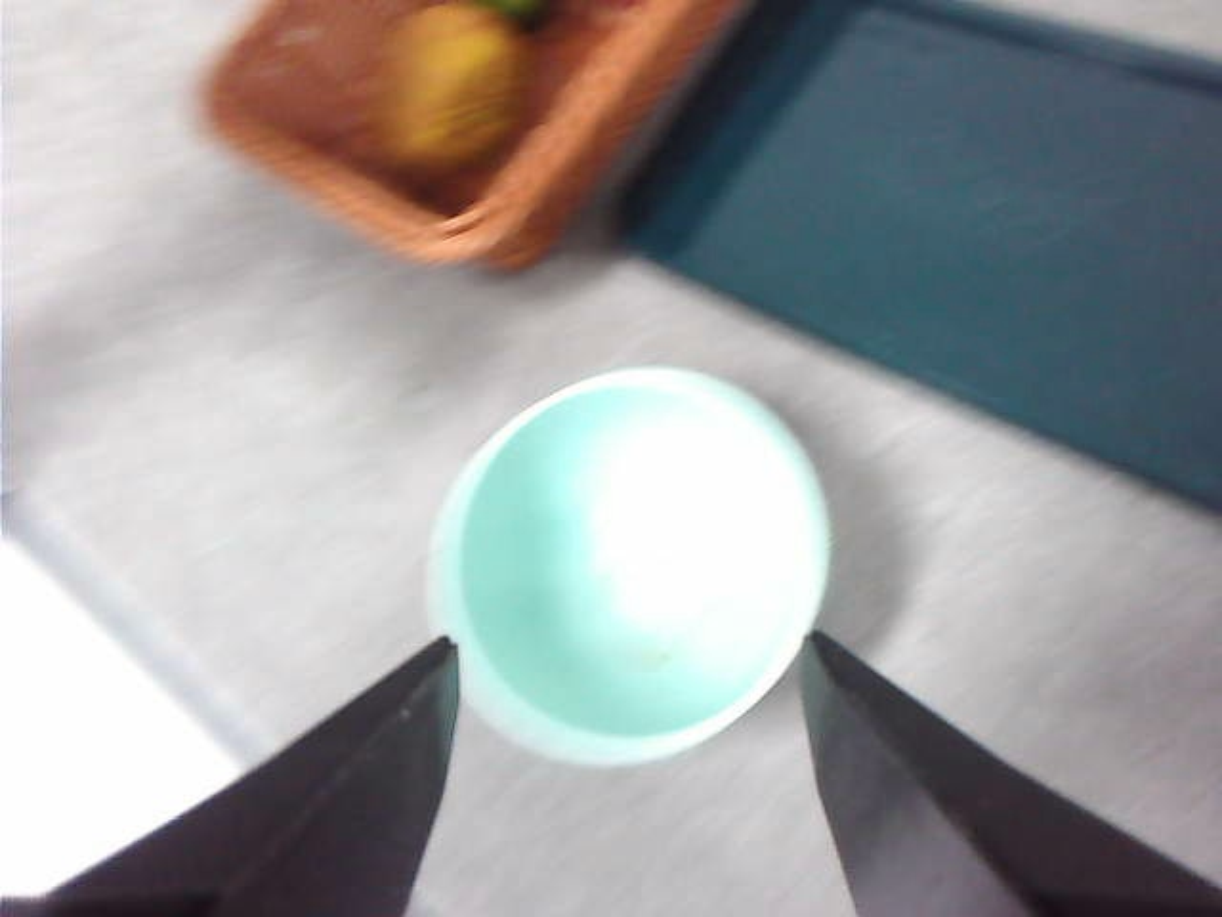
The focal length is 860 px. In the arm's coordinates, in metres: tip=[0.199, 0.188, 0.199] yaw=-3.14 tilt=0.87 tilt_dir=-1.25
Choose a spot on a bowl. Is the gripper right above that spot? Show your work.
Bowl: at (625, 591)
Where the gripper would land: (816, 777)
Gap right in the image ≈ -0.063 m
Gap up in the image ≈ 0.065 m
Image right, in the arm's axes = (cos(yaw), sin(yaw)) = (cos(-3.14), sin(-3.14)) = (-1.000, -0.002)
Image up, in the arm's axes = (-sin(yaw), cos(yaw)) = (0.002, -1.000)
Move = gap right · image right + gap up · image up = -0.063 · (-1.000, -0.002) + 0.065 · (0.002, -1.000) = (0.063, -0.065) m
Target = tip + move = (0.199, 0.188) + (0.063, -0.065) = (0.262, 0.123) m
Length of the move = √(0.063² + (-0.065)²) = 0.091 m
Lined up (within 0.02 m)? 0.091 ≥ 0.02, so no
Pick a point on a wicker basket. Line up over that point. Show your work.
Wicker basket: at (291, 90)
Where the gripper would land: (816, 777)
Gap right in the image ≈ -0.216 m
Gap up in the image ≈ 0.309 m
Image right, in the arm's axes = (cos(yaw), sin(yaw)) = (cos(-3.14), sin(-3.14)) = (-1.000, -0.002)
Image up, in the arm's axes = (-sin(yaw), cos(yaw)) = (0.002, -1.000)
Move = gap right · image right + gap up · image up = -0.216 · (-1.000, -0.002) + 0.309 · (0.002, -1.000) = (0.217, -0.309) m
Target = tip + move = (0.199, 0.188) + (0.217, -0.309) = (0.416, -0.121) m
Length of the move = √(0.217² + (-0.309)²) = 0.378 m
Lined up before the move (within 0.02 m)? 0.378 ≥ 0.02, so no
